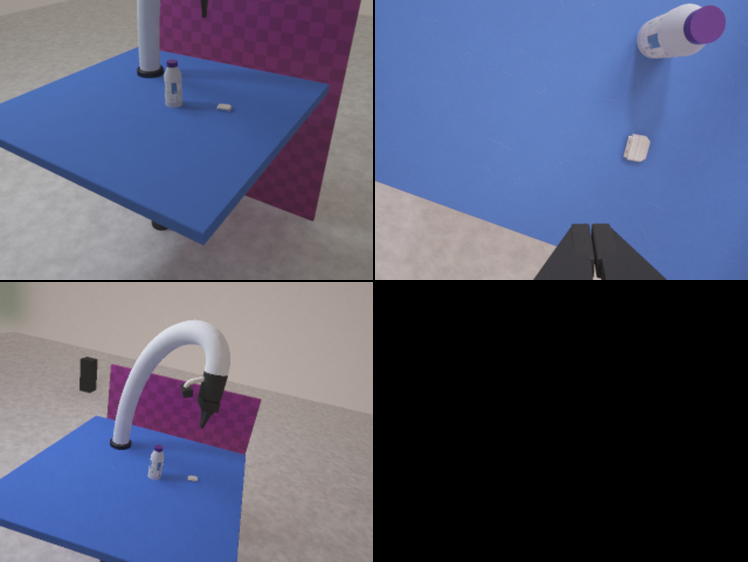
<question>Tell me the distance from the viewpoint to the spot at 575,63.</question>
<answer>35.8 cm.</answer>
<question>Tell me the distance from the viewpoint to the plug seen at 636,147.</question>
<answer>37.8 cm.</answer>
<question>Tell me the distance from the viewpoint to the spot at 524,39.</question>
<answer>34.9 cm.</answer>
